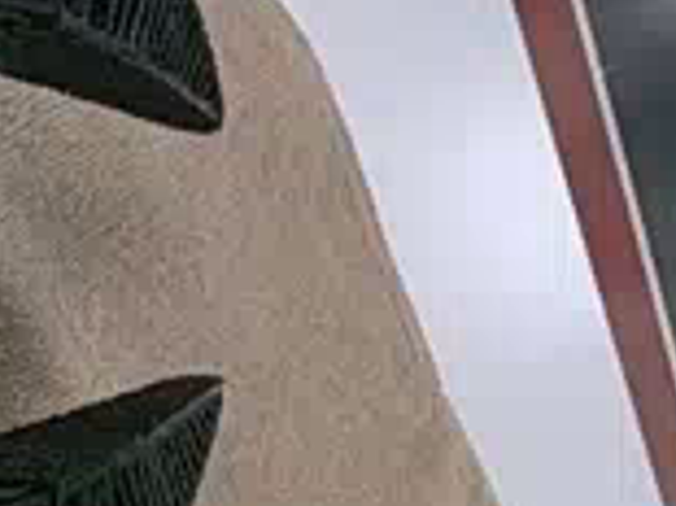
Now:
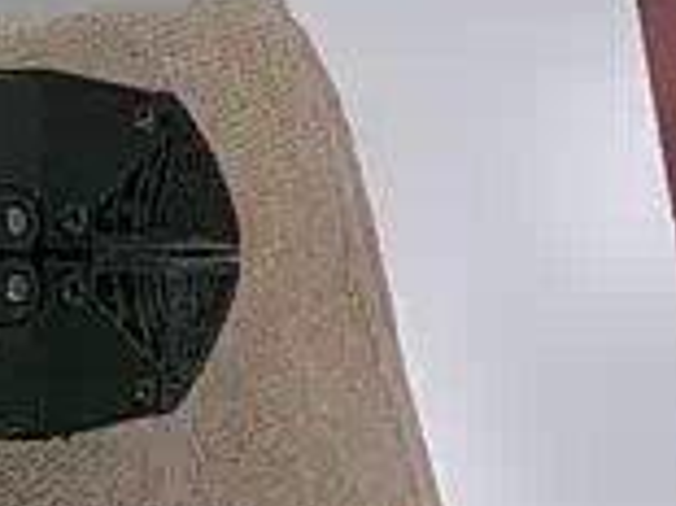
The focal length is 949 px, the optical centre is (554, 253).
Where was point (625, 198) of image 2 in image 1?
[547, 209]
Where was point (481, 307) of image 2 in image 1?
[456, 299]
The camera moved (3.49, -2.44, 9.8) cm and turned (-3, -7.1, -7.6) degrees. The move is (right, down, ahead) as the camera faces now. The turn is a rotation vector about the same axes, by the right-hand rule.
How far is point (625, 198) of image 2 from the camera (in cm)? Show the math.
Match in image 1: (547, 209)
Lens distortion: small
With the camera's turn undone = (547, 209) rotated by (3, 7.1, 7.6) degrees = (674, 166)
Parallax in x = 674 - 625 = 49 px
Pixels from centre = 674 - 554 = 120 px
Depth = (focal length * move right - pixels from centre * move ahead) / parallax = (949 * 3.49 - 120 * 9.8) / 49 = (3312.01 - 1176) / 49 = 2136.01 / 49 = 43.6 cm
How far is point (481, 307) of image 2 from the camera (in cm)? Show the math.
Match in image 1: (456, 299)
Lens distortion: small
With the camera's turn undone = (456, 299) rotated by (3, 7.1, 7.6) degrees = (572, 244)
Parallax in x = 572 - 481 = 91 px
Pixels from centre = 572 - 554 = 18 px
Depth = (focal length * move right - pixels from centre * move ahead) / parallax = (949 * 3.49 - 18 * 9.8) / 91 = (3312.01 - 176.4) / 91 = 3135.61 / 91 = 34.5 cm
